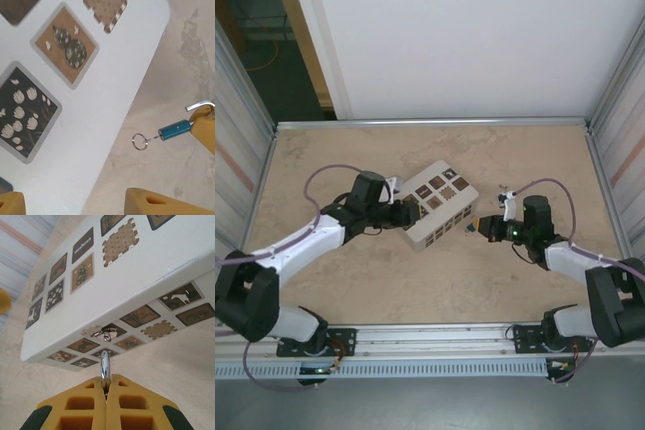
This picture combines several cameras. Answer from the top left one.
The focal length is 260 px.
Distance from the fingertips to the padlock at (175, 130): 154 mm.
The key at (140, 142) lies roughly 248 mm from the fingertips.
